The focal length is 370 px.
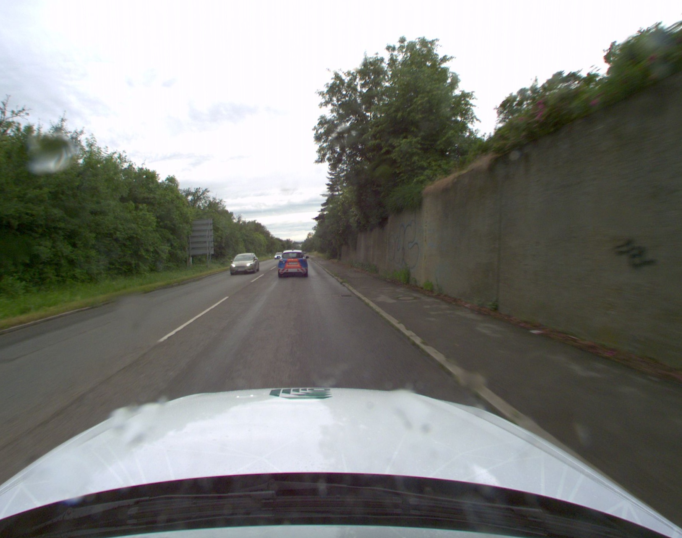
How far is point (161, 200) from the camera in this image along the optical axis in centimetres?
2828

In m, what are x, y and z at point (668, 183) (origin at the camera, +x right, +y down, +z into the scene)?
(3.62, -0.96, 4.62)

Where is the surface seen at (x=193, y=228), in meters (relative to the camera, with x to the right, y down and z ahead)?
(-14.18, -3.79, 33.76)

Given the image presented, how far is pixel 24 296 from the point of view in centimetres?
1178

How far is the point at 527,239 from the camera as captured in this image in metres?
7.16

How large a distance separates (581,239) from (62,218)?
18610 millimetres

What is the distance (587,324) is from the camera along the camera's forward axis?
18.8 ft

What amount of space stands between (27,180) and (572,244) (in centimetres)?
1936

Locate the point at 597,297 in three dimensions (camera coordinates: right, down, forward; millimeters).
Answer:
(3416, 364, 5556)

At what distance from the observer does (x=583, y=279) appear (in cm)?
585

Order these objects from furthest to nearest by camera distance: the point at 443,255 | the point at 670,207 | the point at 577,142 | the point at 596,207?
the point at 443,255 > the point at 577,142 > the point at 596,207 > the point at 670,207

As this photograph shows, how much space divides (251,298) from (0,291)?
9617 mm

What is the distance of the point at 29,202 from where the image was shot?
1286cm

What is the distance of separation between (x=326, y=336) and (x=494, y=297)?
386cm

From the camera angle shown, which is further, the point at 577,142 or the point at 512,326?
the point at 512,326

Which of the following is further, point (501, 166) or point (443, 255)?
point (443, 255)

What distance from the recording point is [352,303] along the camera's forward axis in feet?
34.4

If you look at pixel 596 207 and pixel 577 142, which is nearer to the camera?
pixel 596 207

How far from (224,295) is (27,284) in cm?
905

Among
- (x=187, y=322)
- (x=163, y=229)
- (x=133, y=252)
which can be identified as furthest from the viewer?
(x=163, y=229)

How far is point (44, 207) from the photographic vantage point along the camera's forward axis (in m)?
13.2

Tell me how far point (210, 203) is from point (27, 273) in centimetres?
3290

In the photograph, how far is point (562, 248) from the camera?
6269 mm
